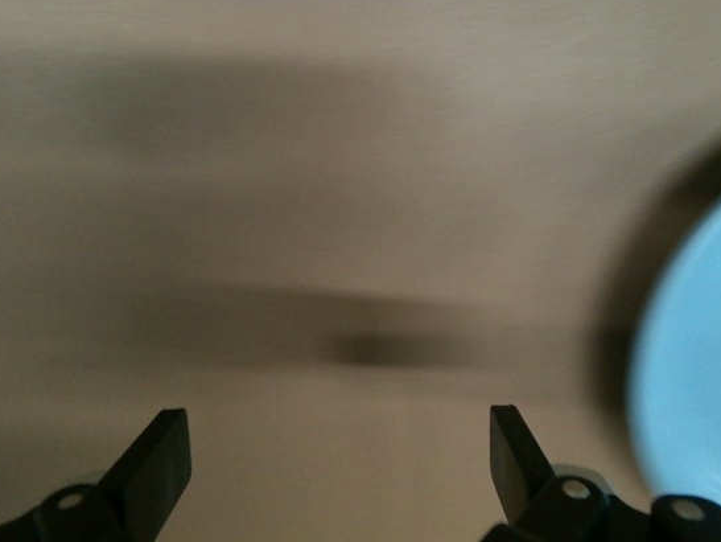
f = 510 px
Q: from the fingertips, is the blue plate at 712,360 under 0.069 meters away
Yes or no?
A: No
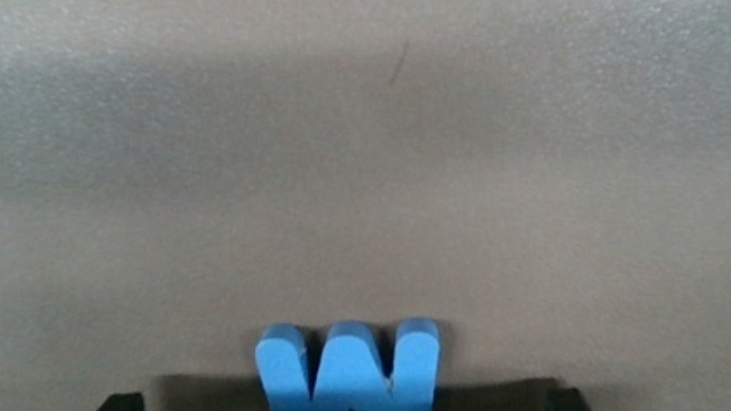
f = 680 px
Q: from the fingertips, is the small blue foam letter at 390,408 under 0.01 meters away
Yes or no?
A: No
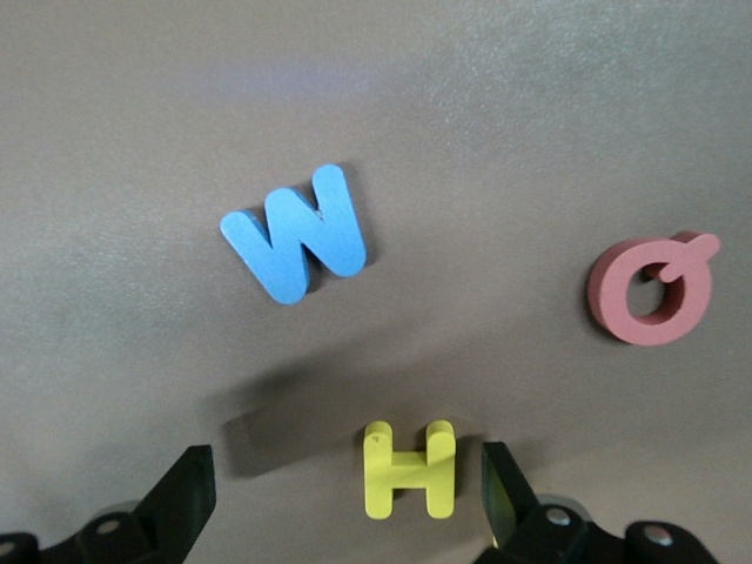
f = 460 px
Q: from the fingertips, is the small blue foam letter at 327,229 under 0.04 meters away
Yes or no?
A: No
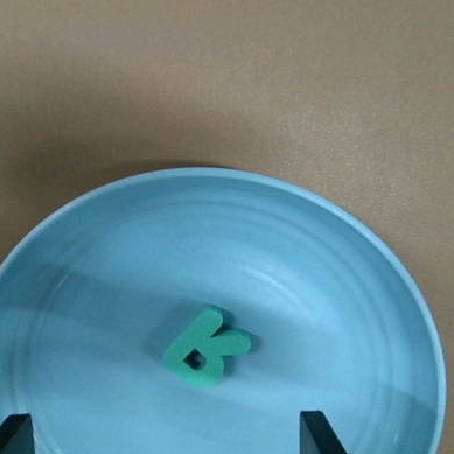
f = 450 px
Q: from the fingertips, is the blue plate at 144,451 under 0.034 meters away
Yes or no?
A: No
